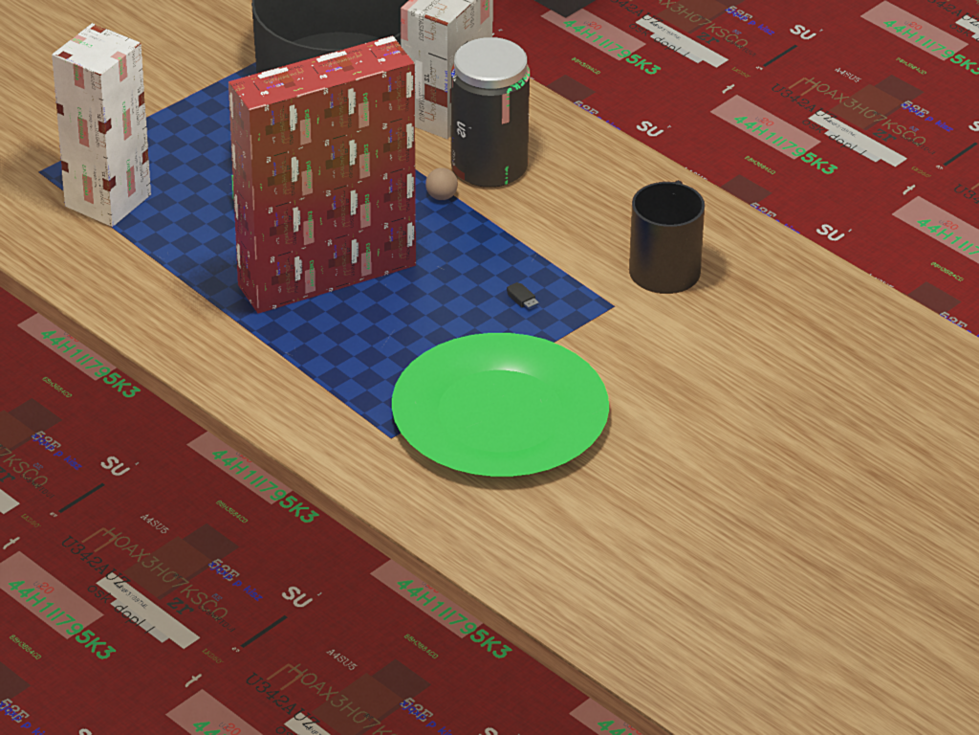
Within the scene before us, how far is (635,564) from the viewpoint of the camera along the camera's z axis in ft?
11.69

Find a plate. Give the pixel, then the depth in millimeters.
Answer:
(500,404), 3739 millimeters

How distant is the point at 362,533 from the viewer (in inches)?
142.60

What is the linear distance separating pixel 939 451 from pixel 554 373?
414mm

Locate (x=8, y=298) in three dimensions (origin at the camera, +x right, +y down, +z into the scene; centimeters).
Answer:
(-66.0, -9.5, 485.7)

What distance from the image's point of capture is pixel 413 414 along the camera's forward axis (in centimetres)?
371.4

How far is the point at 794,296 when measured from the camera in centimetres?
388.8

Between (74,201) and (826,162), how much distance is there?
1.48 m

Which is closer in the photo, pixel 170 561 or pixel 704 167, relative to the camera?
pixel 170 561

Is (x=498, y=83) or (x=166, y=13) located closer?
(x=498, y=83)

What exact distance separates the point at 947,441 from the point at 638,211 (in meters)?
0.44

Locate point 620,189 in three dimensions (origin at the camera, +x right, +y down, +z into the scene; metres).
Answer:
(0.150, -0.203, 4.031)

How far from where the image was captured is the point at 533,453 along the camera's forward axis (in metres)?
3.67

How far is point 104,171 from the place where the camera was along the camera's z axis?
391.9 centimetres

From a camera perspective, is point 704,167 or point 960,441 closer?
point 960,441

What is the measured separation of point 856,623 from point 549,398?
0.45 metres

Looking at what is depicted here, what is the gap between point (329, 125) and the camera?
3739 millimetres

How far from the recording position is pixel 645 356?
12.496ft
